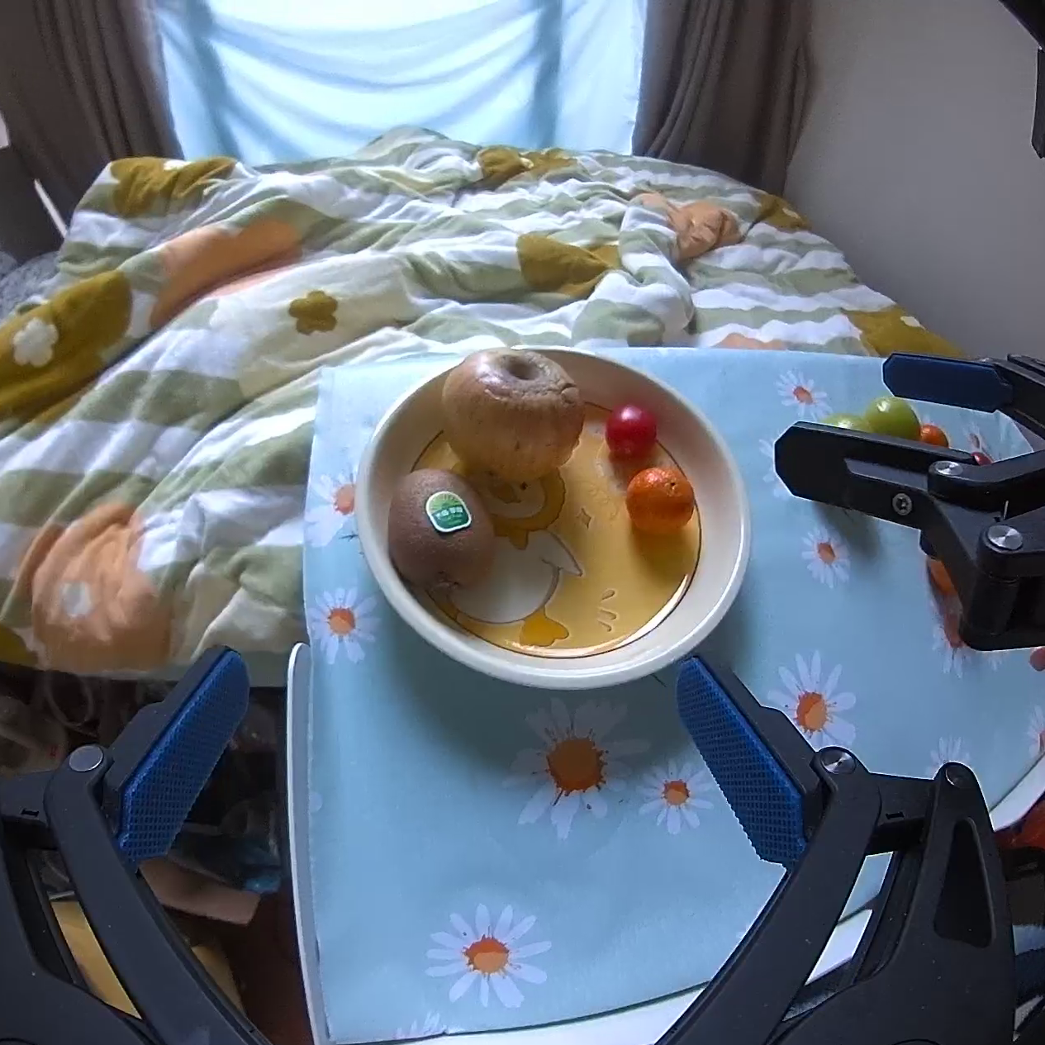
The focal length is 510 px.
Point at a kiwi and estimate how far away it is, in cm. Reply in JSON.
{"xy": [438, 531], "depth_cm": 22.0}
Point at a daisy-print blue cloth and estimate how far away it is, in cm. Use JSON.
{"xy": [520, 855], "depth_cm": 18.2}
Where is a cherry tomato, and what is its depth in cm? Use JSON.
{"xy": [631, 426], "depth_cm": 27.0}
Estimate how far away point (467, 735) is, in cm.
21.3
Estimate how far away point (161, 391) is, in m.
0.546
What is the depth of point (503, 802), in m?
0.196
